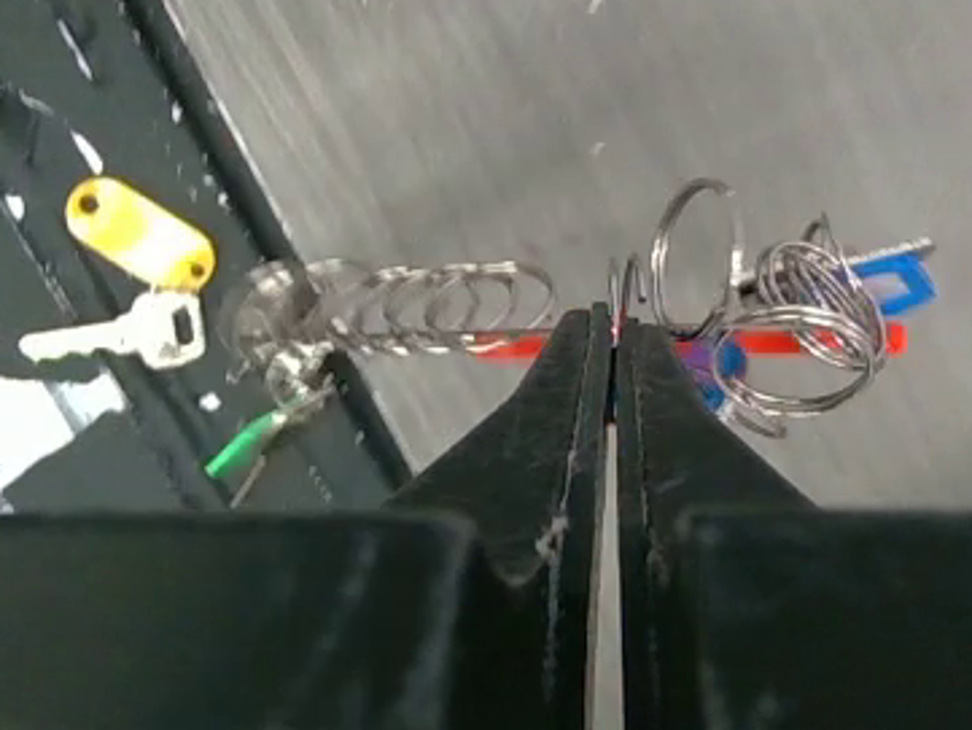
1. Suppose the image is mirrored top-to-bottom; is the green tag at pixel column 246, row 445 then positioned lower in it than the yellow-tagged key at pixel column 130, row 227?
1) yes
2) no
2
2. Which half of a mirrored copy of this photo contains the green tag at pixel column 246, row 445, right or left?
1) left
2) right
2
